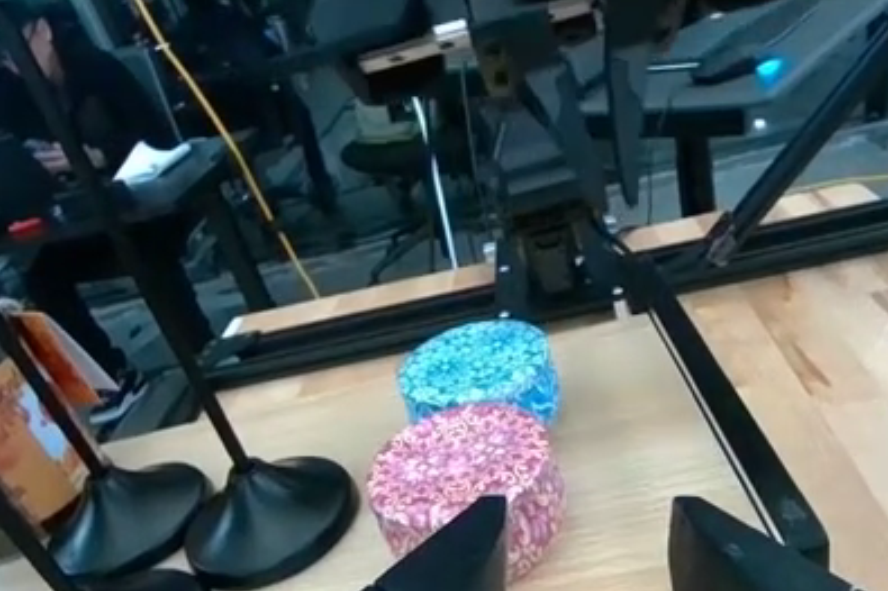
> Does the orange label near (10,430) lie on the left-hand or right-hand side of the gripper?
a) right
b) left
b
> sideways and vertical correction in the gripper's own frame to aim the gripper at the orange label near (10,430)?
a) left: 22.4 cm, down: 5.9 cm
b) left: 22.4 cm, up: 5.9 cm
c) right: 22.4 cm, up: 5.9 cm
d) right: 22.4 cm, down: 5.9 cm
a
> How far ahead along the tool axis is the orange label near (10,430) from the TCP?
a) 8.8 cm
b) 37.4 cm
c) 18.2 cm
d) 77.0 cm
c
